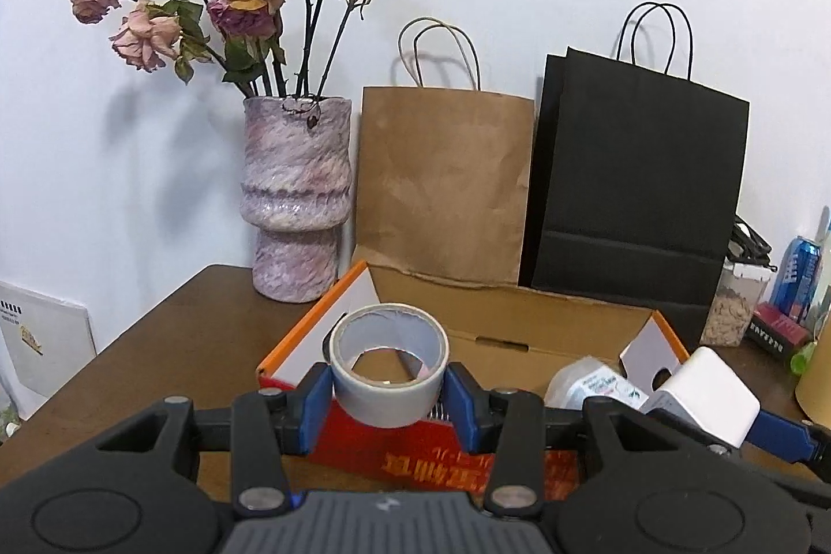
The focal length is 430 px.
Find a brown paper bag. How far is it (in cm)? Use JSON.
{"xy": [444, 158], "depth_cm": 46.7}
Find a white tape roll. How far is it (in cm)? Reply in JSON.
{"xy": [380, 404], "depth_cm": 13.3}
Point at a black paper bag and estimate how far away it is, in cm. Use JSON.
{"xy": [637, 164], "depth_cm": 39.4}
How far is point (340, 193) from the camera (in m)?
0.471
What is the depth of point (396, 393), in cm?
13.0
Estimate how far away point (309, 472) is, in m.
0.266
